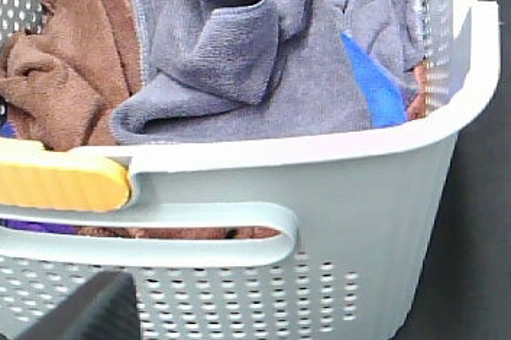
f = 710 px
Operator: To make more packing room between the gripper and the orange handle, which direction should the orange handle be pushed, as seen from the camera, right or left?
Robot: left
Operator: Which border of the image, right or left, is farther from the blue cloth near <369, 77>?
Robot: left
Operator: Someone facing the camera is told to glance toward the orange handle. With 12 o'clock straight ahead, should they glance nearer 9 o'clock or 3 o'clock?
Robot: 3 o'clock
